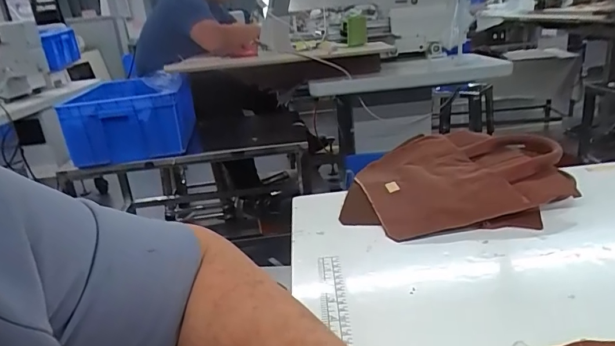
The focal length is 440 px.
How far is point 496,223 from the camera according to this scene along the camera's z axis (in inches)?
18.26

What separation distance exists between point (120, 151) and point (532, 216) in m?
1.107

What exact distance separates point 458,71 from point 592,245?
106.8 cm

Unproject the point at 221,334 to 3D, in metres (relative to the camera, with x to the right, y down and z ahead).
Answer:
(-0.051, 0.095, 0.258)

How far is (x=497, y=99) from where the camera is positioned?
256.1 cm

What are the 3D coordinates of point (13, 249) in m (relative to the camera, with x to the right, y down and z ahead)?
(-0.128, 0.033, 0.191)

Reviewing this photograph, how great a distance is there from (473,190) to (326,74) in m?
0.999

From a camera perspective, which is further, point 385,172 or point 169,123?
point 169,123

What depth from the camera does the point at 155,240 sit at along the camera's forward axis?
273 mm

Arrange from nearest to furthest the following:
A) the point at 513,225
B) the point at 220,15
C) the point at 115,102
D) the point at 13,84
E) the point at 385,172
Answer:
the point at 513,225, the point at 385,172, the point at 115,102, the point at 220,15, the point at 13,84

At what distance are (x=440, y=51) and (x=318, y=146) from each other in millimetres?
848

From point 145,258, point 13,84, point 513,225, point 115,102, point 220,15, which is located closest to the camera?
point 145,258

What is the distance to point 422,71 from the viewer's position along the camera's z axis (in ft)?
4.471

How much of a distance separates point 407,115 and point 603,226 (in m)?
1.232

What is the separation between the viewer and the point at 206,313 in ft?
0.877

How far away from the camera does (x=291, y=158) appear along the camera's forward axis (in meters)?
2.442

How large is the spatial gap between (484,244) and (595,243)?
0.382 feet

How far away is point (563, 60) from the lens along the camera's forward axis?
229.5 cm

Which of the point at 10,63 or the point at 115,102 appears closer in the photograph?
the point at 115,102

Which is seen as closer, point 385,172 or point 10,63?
point 385,172

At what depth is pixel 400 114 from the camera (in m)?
1.651

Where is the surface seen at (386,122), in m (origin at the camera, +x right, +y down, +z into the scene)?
(0.301, -0.192, 1.682)

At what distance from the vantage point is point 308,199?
0.590 m
